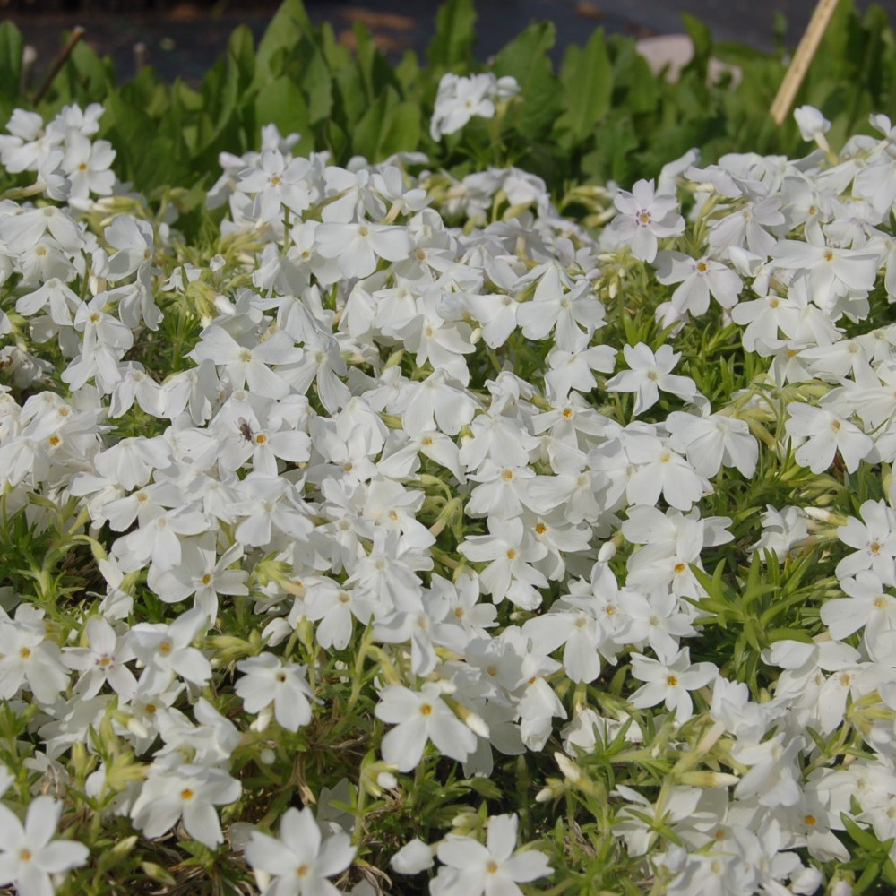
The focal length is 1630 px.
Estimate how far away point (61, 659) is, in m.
0.343
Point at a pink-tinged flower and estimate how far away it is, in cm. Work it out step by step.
Pixel: (646, 219)
Endpoints: (640, 180), (651, 261)
Size in pixels = √((651 - 640)² + (261 - 180)²) = 82 px
True size ≈ 2.0 cm
Distance = focal length × true size / size in pixels = 1630 × 2.0 / 82 = 39.8 cm
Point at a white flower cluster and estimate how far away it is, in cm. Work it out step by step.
Pixel: (469, 100)
Endpoints: (430, 119), (514, 78)
Size in pixels = √((514 - 430)² + (119 - 78)²) = 93 px
True size ≈ 2.9 cm
Distance = focal length × true size / size in pixels = 1630 × 2.9 / 93 = 50.8 cm
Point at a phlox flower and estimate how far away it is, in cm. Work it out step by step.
Pixel: (185, 802)
Endpoints: (131, 809), (242, 791)
Size in pixels = √((242 - 131)² + (809 - 791)²) = 112 px
True size ≈ 2.3 cm
Distance = focal length × true size / size in pixels = 1630 × 2.3 / 112 = 33.5 cm
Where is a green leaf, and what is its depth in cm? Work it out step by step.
Pixel: (585, 88)
Endpoints: (575, 142), (598, 30)
Size in pixels = √((598 - 575)² + (142 - 30)²) = 114 px
True size ≈ 4.1 cm
Distance = focal length × true size / size in pixels = 1630 × 4.1 / 114 = 58.6 cm
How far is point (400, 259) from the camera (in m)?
0.389
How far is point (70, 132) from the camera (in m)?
0.452
